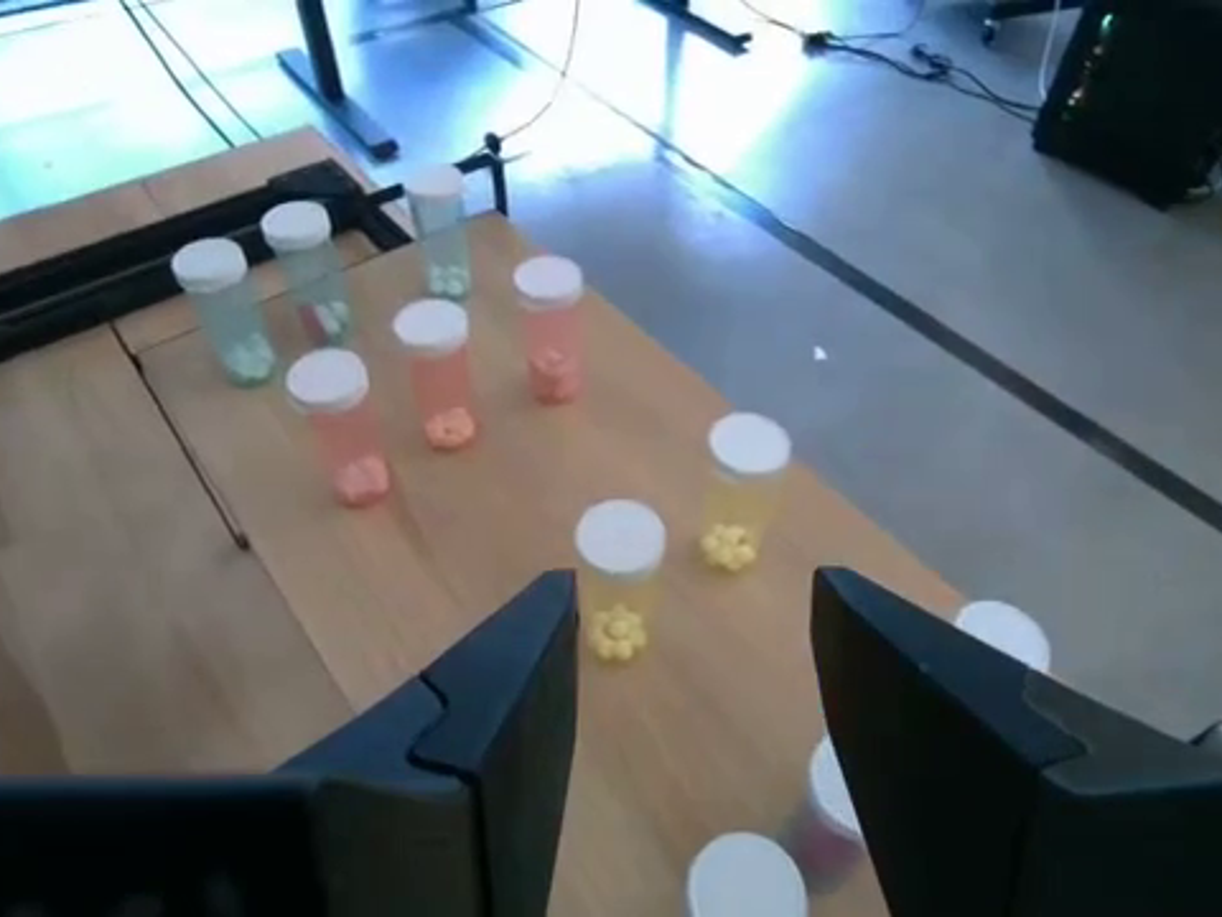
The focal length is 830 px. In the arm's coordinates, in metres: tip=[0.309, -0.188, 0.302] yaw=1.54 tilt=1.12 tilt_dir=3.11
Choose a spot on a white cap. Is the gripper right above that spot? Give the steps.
White cap: pixel (747, 882)
Spot straight below the gripper: below the picture
Gap right in the picture ≈ 0.018 m
Gap up in the picture ≈ -0.004 m
Picture right, in the arm's axes = (cos(yaw), sin(yaw)) = (cos(1.54), sin(1.54)) = (0.031, 1.000)
Picture up, in the arm's axes = (-sin(yaw), cos(yaw)) = (-1.000, 0.031)
Move = gap right * picture right + gap up * picture up = 0.018 * (0.031, 1.000) + (-0.004) * (-1.000, 0.031) = (0.005, 0.018) m
Target = tip + move = (0.309, -0.188) + (0.005, 0.018) = (0.314, -0.170) m
Distance to move = sqrt(0.005^2 + 0.018^2) = 0.019 m
Lined up (within 0.02 m)? 0.019 < 0.02, so yes
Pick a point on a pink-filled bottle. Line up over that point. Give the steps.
Pink-filled bottle: pixel (327, 380)
Spot straight below the gripper: below the picture
Gap right in the picture ≈ -0.113 m
Gap up in the picture ≈ 0.151 m
Picture right, in the arm's axes = (cos(yaw), sin(yaw)) = (cos(1.54), sin(1.54)) = (0.031, 1.000)
Picture up, in the arm's axes = (-sin(yaw), cos(yaw)) = (-1.000, 0.031)
Move = gap right * picture right + gap up * picture up = -0.113 * (0.031, 1.000) + 0.151 * (-1.000, 0.031) = (-0.155, -0.108) m
Target = tip + move = (0.309, -0.188) + (-0.155, -0.108) = (0.154, -0.296) m
Distance to move = sqrt((-0.155)^2 + (-0.108)^2) = 0.189 m
Lined up before moving (within 0.02 m)? 0.189 >= 0.02, so no
